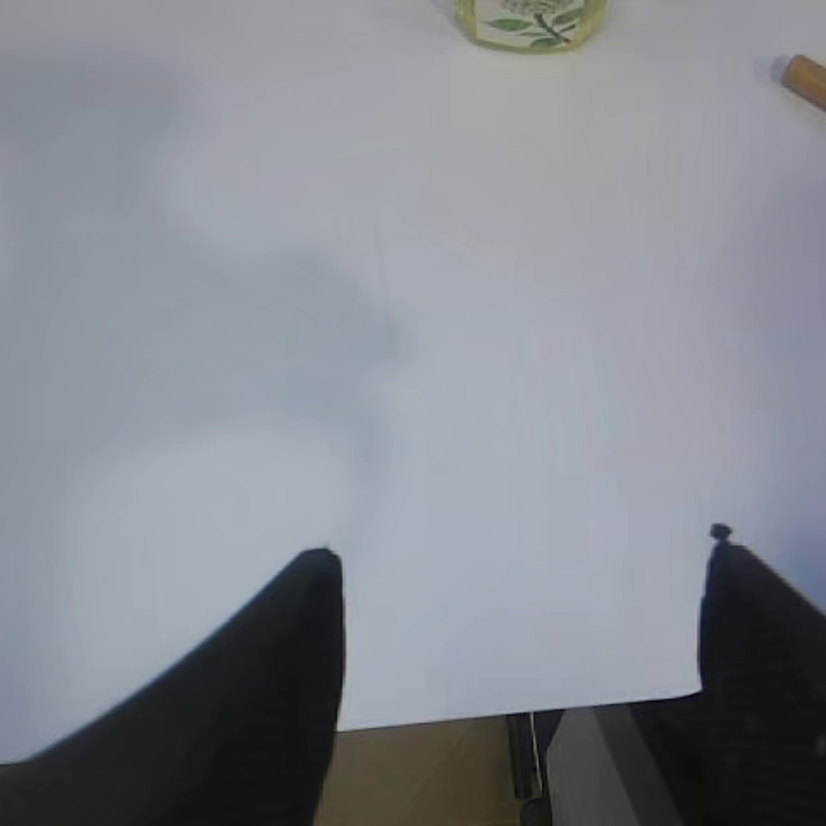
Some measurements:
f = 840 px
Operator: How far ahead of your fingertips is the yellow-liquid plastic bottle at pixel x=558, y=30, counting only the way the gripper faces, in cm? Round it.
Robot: ~25 centimeters
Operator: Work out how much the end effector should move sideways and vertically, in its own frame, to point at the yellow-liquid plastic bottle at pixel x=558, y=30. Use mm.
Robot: right 16 millimeters / up 83 millimeters
